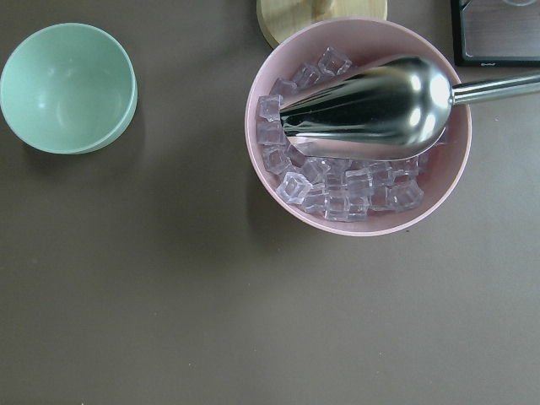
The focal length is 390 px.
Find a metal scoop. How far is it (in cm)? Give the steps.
Location: (385, 111)
Endpoints: (290, 141), (494, 80)
Apparent size = sqrt((494 - 290)^2 + (141 - 80)^2) = 213 px
Actual size ≈ 17.8 cm
Distance from the camera = focal length * actual size / apparent size = 390 * 17.8 / 213 = 32.6 cm
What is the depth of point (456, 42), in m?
0.45
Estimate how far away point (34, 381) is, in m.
0.41
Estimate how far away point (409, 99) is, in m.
0.32
